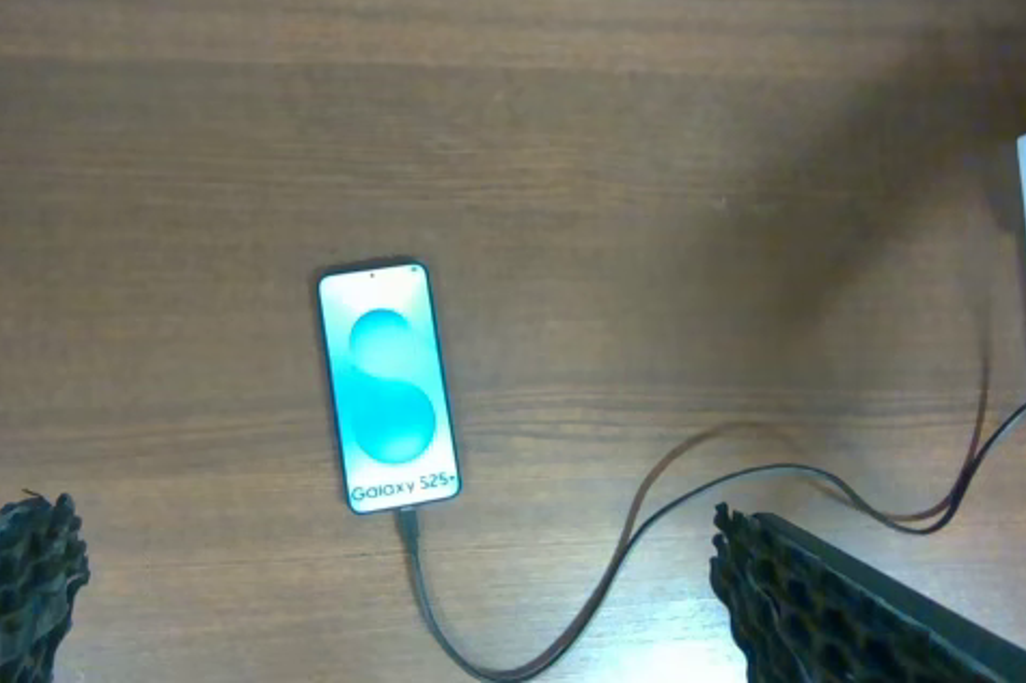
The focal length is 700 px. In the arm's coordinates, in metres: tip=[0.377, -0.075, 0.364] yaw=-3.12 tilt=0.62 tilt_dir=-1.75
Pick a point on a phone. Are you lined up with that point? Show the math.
Phone: at (395, 431)
Spot straight below the gripper: (333, 431)
Error right in the picture ≈ 0.040 m
Error up in the picture ≈ 0.001 m
Picture right, in the arm's axes = (cos(yaw), sin(yaw)) = (cos(-3.12), sin(-3.12)) = (-1.000, -0.022)
Picture up, in the arm's axes = (-sin(yaw), cos(yaw)) = (0.022, -1.000)
Move = error right × picture right + error up × picture up = 0.040 × (-1.000, -0.022) + 0.001 × (0.022, -1.000) = (-0.040, -0.002) m
Target = tip + move = (0.377, -0.075) + (-0.040, -0.002) = (0.337, -0.077) m
Distance to move = √((-0.040)² + (-0.002)²) = 0.040 m
Lined up (within 0.02 m)? 0.040 ≥ 0.02, so no
